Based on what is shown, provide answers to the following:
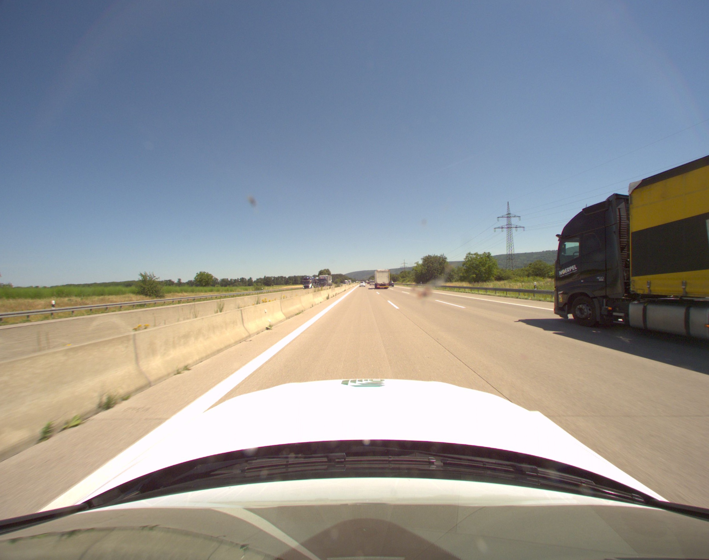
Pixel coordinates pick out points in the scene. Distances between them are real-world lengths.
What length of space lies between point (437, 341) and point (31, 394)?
656 cm

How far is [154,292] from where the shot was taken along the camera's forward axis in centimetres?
3831

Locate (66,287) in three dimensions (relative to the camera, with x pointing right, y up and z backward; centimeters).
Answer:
(-3312, -98, -3000)

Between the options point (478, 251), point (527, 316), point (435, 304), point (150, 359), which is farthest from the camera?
point (478, 251)

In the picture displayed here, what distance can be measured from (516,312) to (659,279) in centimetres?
622

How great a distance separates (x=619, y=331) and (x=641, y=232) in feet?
9.03

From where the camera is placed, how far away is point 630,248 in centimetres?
681

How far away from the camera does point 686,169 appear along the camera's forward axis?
226 inches

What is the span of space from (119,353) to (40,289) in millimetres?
37905

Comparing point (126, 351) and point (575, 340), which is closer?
point (126, 351)

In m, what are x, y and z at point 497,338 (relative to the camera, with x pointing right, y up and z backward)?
(3.53, -1.53, -6.77)

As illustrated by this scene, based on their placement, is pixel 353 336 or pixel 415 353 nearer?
pixel 415 353

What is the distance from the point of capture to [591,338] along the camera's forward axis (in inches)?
263

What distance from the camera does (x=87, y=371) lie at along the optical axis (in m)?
3.29

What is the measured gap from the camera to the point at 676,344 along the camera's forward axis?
5960mm

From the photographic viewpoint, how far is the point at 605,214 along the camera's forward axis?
767 centimetres

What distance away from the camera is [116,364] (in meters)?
3.65

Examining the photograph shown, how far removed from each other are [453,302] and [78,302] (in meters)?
38.0

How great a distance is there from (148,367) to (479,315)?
1128cm

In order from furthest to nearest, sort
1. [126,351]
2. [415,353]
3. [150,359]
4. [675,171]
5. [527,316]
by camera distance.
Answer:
[527,316] → [675,171] → [415,353] → [150,359] → [126,351]

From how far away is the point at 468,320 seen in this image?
1002 centimetres

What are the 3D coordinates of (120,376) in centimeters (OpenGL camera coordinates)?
(-329, -133, -365)
